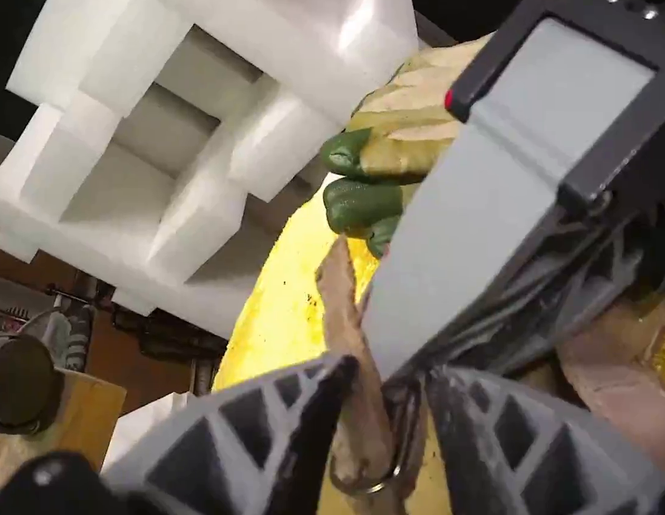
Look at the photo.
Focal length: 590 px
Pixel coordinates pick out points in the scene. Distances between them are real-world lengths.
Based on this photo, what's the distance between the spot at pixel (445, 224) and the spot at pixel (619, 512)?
It comes to 65 mm.
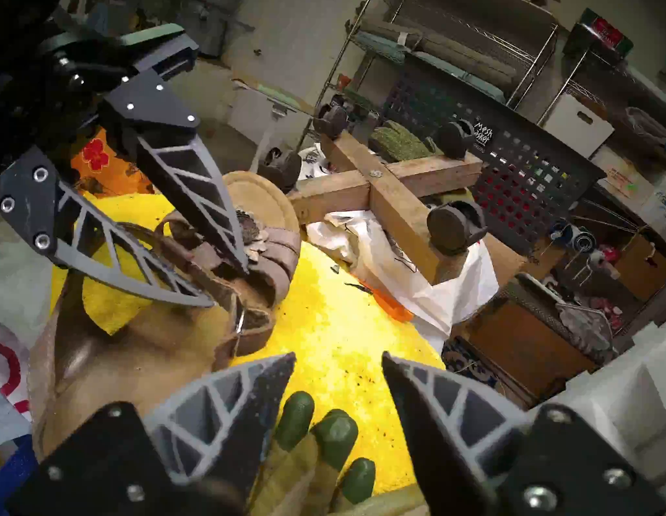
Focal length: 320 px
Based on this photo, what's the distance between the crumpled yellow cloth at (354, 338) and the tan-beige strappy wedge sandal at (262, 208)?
It comes to 133 mm.
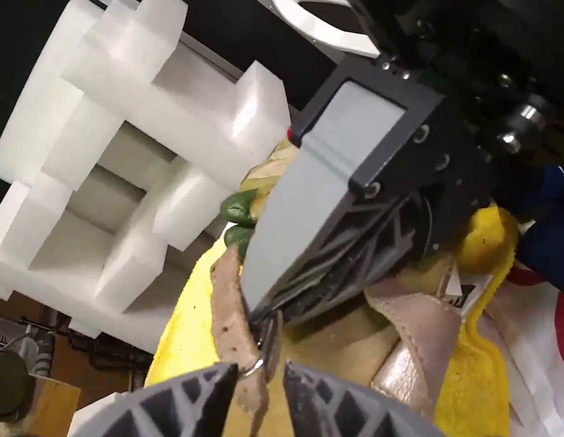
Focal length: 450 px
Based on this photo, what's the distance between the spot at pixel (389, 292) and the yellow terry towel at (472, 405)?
It comes to 59 mm.
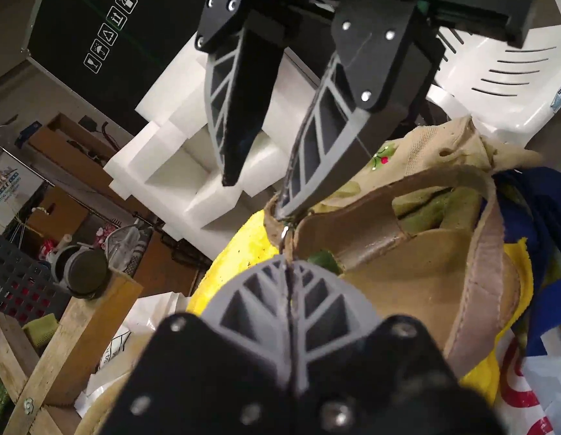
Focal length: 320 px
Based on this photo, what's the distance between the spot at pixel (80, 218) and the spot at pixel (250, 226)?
It comes to 2072 mm.
